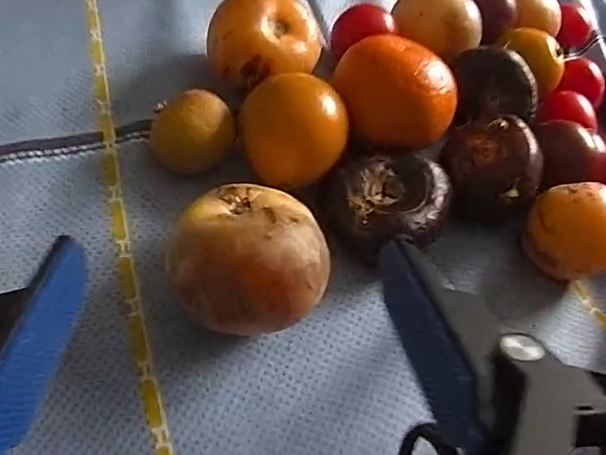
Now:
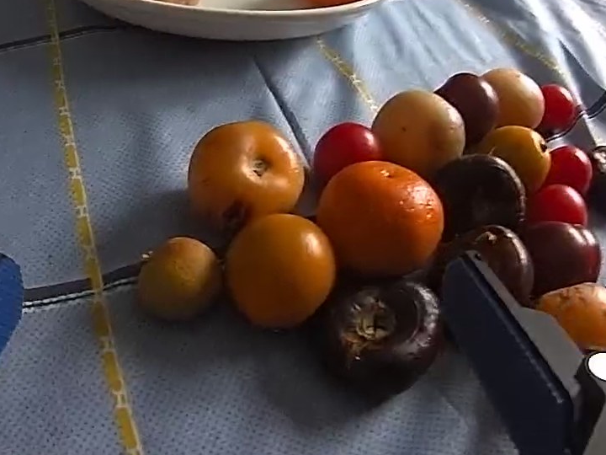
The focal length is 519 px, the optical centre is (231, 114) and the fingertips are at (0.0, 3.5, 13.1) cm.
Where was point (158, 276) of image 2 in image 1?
[171, 124]
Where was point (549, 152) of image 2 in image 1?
[563, 61]
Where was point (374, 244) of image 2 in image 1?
[388, 112]
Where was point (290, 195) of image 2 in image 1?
[307, 60]
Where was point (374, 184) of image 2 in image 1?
[391, 54]
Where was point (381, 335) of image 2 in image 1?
[389, 202]
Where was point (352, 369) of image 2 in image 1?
[358, 232]
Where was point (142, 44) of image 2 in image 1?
out of view
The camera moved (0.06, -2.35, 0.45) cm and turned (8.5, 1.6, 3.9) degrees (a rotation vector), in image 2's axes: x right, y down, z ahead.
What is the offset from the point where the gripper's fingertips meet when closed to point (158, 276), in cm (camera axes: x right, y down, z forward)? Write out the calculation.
In image 1: (171, 124)
Lens distortion: too large to triangulate
Estimated depth: about 16.4 cm
Right of the camera: about -2.4 cm
Down from the camera: about 5.3 cm
Offset = (right, down, depth) - fingertips = (-2.4, 5.3, 16.4) - (0.0, 3.5, 13.1) = (-2.4, 1.8, 3.3) cm
If I closed now, would that point be between the fingertips? no
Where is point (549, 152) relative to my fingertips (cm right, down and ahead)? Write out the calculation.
In image 1: (563, 61)
Lens distortion: too large to triangulate
Estimated depth: about 21.2 cm
Right of the camera: about 15.0 cm
Down from the camera: about 1.8 cm
Offset = (right, down, depth) - fingertips = (15.0, 1.8, 21.2) - (0.0, 3.5, 13.1) = (15.0, -1.7, 8.1) cm
If I closed now, would that point be between the fingertips? no
